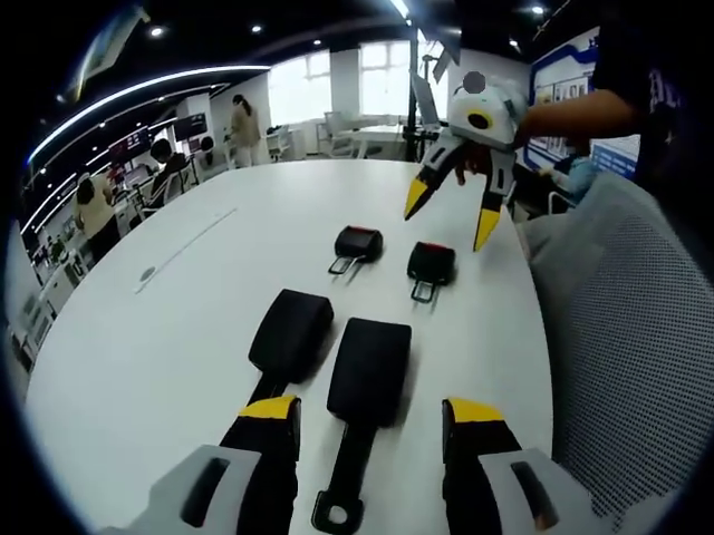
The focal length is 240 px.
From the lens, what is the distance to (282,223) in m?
0.382

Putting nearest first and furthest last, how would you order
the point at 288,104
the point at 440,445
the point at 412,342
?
the point at 440,445 < the point at 412,342 < the point at 288,104

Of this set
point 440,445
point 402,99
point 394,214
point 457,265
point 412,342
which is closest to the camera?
point 440,445

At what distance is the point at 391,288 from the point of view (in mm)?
253

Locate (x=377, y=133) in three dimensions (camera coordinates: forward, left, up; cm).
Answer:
(175.5, -10.6, 130.3)

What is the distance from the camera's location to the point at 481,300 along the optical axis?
0.762 feet

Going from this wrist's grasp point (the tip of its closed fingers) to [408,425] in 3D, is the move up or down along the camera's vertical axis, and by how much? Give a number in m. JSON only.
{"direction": "down", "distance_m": 0.045}

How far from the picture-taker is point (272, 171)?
687 mm

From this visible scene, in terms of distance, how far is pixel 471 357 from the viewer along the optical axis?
0.607 feet

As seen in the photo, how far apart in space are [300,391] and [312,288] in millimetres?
120

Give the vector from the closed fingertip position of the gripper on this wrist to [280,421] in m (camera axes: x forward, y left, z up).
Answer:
(-0.036, 0.038, 0.002)

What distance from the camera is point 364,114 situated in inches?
129.54

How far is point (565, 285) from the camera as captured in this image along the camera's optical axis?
199mm

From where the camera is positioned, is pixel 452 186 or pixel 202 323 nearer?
pixel 202 323

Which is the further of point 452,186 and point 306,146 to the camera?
point 306,146

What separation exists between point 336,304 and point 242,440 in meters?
0.179

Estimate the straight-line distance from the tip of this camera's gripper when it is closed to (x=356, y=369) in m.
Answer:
0.038

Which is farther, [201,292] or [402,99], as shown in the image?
[402,99]

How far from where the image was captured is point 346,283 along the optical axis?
262 millimetres

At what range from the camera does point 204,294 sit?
258mm

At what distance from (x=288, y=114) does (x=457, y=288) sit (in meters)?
5.056

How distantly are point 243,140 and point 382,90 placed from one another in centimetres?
236.3

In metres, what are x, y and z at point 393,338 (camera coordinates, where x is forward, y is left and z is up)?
(0.166, -0.020, -0.040)

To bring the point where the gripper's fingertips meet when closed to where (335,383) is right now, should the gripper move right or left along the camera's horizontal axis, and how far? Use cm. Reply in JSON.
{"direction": "left", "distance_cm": 2.4}

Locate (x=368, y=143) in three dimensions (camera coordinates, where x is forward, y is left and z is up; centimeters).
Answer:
(208.1, -3.3, 140.9)

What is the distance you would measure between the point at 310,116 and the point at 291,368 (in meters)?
4.817

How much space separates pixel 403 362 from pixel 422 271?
4.69 inches
